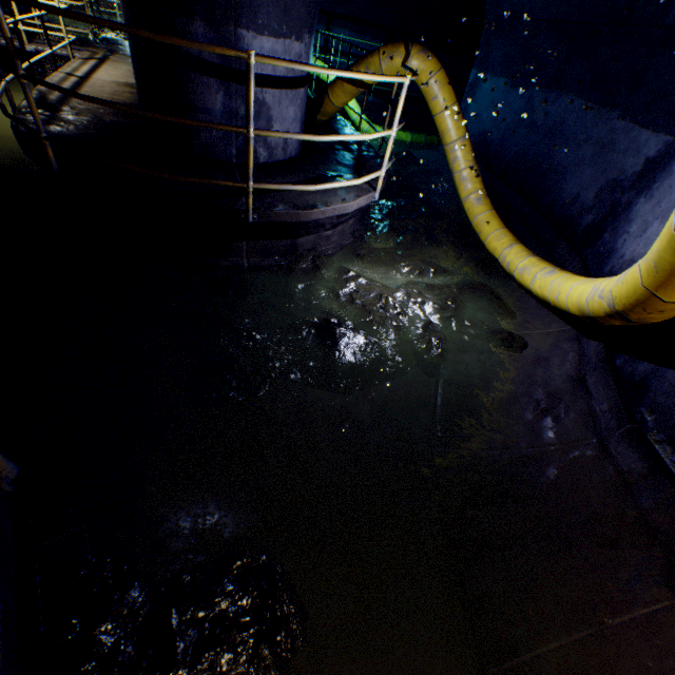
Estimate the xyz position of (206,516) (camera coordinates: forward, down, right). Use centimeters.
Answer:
(225, 119, -88)

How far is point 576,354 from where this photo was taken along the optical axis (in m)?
3.55

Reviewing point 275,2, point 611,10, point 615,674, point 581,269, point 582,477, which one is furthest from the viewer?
point 611,10

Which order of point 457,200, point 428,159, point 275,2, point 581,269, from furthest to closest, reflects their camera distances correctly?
point 428,159 > point 457,200 > point 581,269 > point 275,2

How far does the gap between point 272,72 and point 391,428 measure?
13.5ft

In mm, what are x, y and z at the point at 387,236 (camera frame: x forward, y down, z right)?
(5395, -1610, 801)

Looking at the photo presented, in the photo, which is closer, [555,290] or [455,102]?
[555,290]

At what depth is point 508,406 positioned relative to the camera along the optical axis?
321 cm

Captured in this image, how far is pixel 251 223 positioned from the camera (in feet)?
11.5

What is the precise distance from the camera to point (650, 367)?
8.98 feet

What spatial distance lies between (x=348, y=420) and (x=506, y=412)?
1494mm

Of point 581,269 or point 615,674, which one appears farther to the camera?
point 581,269

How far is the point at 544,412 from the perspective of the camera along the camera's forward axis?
309 centimetres

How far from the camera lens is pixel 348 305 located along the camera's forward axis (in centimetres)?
385

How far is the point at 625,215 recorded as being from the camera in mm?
4258

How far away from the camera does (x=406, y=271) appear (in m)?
4.61

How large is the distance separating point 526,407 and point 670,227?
1863 mm

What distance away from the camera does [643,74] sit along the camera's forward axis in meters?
4.46

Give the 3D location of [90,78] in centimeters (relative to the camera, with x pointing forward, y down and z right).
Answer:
(589, -452, -431)

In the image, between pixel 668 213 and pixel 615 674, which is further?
pixel 668 213

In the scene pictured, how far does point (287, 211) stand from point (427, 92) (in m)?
3.48

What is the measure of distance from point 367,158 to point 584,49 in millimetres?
3934

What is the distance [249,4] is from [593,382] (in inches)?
196
